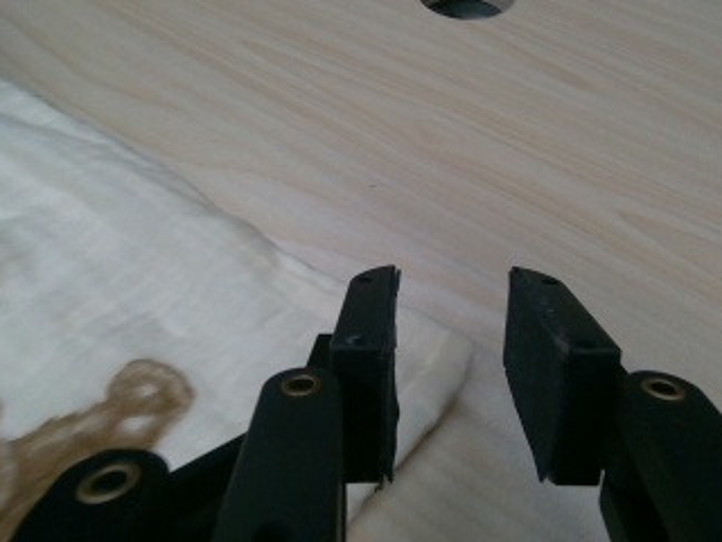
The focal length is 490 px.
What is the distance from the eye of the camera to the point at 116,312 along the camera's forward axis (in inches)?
6.45

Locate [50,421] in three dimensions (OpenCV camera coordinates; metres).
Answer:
(-0.088, 0.043, 0.148)

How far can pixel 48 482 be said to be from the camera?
139 millimetres

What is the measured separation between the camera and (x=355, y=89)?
0.209m

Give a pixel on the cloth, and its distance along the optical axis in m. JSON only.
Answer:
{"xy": [71, 272], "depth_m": 0.173}

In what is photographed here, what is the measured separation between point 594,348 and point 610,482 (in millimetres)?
20

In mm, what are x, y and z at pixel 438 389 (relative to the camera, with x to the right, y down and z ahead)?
(23, 34, 141)

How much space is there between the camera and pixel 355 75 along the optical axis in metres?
0.214

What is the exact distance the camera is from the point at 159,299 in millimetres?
165

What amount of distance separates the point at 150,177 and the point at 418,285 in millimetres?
111

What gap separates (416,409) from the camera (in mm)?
139

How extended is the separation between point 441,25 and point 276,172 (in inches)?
4.40

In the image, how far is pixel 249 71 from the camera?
220mm

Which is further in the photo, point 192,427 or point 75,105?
point 75,105

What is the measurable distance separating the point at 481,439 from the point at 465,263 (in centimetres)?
5.7

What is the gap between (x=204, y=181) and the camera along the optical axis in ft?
0.620

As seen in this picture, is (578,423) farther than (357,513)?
No

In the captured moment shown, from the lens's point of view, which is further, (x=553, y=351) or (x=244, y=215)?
(x=244, y=215)
